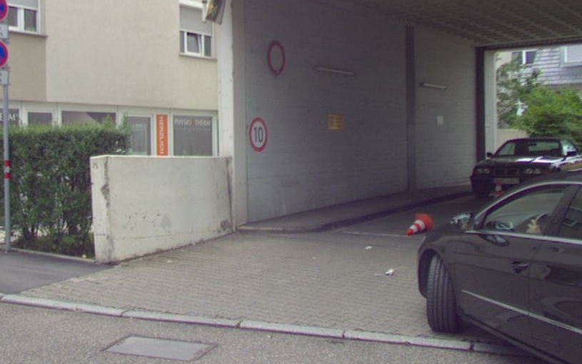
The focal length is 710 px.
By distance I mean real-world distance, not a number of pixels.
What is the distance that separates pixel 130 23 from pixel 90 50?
1522mm

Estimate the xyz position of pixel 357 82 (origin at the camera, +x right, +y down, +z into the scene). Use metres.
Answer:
(1.31, -1.96, 15.00)

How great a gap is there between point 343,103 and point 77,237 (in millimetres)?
6693

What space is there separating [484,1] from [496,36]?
17.1 ft

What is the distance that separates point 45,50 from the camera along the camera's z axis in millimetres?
13794

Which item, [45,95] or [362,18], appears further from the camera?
[362,18]

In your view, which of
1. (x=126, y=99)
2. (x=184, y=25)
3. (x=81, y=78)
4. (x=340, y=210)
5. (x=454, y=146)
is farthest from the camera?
(x=454, y=146)

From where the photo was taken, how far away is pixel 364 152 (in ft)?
49.6

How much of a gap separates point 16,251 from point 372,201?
24.8ft

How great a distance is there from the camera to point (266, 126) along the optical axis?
1198 centimetres

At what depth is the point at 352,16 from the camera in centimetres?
1466

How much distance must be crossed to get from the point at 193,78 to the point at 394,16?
5196 mm

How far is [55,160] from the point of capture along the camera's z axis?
9.30 meters

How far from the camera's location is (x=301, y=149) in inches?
512

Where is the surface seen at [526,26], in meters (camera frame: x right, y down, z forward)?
(5.40, -3.60, 18.15)

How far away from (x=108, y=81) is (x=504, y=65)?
49.7 ft

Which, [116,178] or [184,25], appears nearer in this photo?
[116,178]

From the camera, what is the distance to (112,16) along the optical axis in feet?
50.9

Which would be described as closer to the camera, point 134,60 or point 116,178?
point 116,178

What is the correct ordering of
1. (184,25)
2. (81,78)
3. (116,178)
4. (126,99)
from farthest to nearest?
(184,25)
(126,99)
(81,78)
(116,178)

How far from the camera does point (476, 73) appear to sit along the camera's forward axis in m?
21.3

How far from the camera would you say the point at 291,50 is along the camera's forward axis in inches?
499

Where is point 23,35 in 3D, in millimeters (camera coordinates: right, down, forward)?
(-5244, -2801, 13270)
